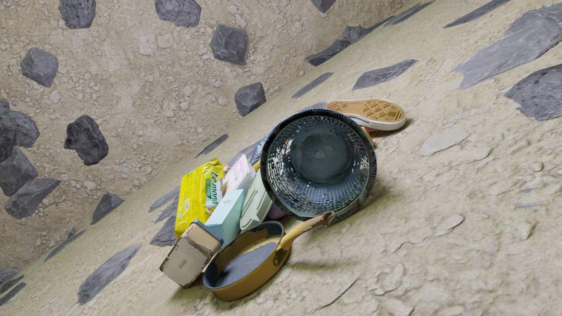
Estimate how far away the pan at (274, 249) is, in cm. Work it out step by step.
Edges: (227, 301), (328, 211)
Actual size ≈ 25.9 cm
Size in pixels = √((328 - 227)² + (301 - 211)²) = 135 px
Focal length ≈ 400 px
Distance from the camera = focal length × actual size / size in pixels = 400 × 25.9 / 135 = 76.7 cm
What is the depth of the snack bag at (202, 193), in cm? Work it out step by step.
Edges: (216, 157), (176, 237)
Actual size ≈ 26.0 cm
Size in pixels = √((216 - 176)² + (237 - 157)²) = 89 px
Distance from the camera = focal length × actual size / size in pixels = 400 × 26.0 / 89 = 116.9 cm
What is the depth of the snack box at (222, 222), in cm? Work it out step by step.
Edges: (242, 189), (220, 248)
Actual size ≈ 16.6 cm
Size in pixels = √((242 - 220)² + (248 - 189)²) = 63 px
Distance from the camera = focal length × actual size / size in pixels = 400 × 16.6 / 63 = 105.4 cm
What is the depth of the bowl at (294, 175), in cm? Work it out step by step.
Edges: (295, 149), (295, 195)
Actual size ≈ 11.7 cm
Size in pixels = 195 - 149 = 46 px
Distance from the camera = focal length × actual size / size in pixels = 400 × 11.7 / 46 = 101.7 cm
